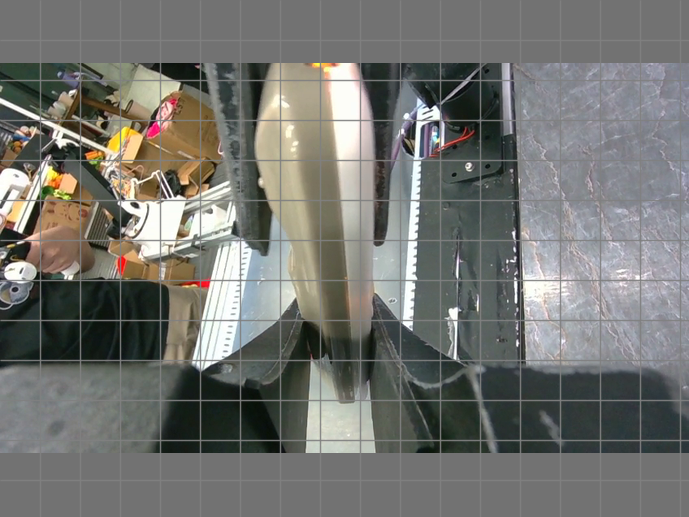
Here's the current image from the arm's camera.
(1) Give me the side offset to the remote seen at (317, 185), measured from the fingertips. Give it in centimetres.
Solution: For the remote seen at (317, 185): 0.3 centimetres left.
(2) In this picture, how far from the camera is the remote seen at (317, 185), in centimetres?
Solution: I'd say 6.5 centimetres.
